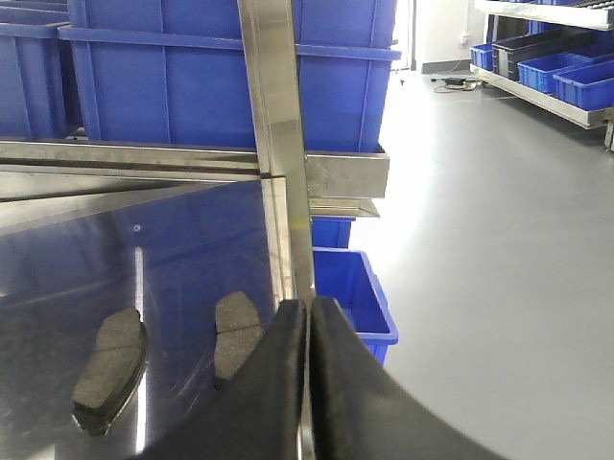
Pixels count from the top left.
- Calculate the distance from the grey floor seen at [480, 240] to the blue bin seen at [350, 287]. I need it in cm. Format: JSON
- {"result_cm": 103.2}
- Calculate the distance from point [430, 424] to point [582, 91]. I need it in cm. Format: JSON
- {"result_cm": 371.6}
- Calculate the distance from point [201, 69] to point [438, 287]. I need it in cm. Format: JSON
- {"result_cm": 150.9}
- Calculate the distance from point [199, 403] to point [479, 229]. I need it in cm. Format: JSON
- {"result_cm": 223.1}
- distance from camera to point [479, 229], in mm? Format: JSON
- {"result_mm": 2328}
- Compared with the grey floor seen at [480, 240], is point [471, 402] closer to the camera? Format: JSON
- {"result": true}
